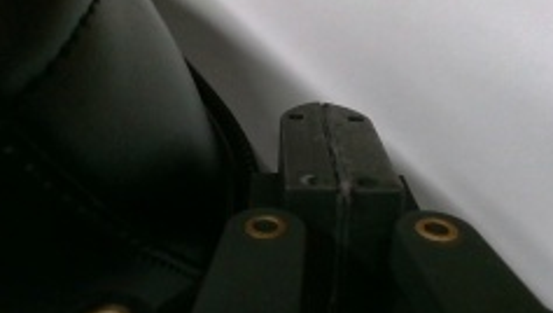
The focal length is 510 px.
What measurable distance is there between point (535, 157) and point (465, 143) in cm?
1.7

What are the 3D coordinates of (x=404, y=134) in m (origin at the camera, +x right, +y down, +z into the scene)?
(0.035, -0.006, 0.139)

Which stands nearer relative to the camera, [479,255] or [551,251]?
[479,255]

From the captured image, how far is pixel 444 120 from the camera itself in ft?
0.453

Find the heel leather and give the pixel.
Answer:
[68, 59]

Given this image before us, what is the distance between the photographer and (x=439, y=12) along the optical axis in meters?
0.148

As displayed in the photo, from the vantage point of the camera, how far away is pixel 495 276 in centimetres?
6.4

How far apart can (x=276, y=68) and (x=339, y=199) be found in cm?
7.9

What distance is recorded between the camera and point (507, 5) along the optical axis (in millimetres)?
145

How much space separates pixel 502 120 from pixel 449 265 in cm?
8.3

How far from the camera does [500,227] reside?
12.7 centimetres

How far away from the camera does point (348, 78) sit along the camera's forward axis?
14.6 cm

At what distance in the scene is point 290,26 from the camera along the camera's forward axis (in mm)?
155

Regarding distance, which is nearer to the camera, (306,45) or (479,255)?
(479,255)

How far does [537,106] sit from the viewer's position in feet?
0.443

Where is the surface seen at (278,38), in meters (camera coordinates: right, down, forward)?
(0.001, -0.037, 0.154)

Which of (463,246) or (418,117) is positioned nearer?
(463,246)

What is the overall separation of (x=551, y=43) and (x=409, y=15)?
0.130 feet
